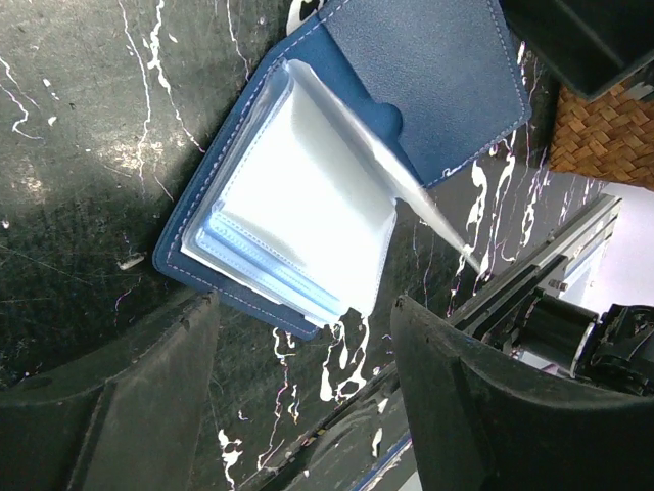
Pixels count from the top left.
- Guess how far point (384, 421) is from the lens. Measure in cm. No need to be exact. Answer in JSON.
- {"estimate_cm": 33}
- Guess how far point (438, 208) is from the lens. Measure in cm. No need to be exact. Answer in JSON.
- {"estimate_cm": 27}
- Guess how far point (224, 187) is from the lens. Measure in cm. No need to be exact. Answer in JSON.
- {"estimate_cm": 14}
- Guess how far point (407, 260) is from the lens. Measure in cm. No need to be exact. Answer in JSON.
- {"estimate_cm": 26}
- Guess how far point (300, 394) is from the lens. Measure in cm. No need to be exact. Answer in JSON.
- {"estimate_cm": 23}
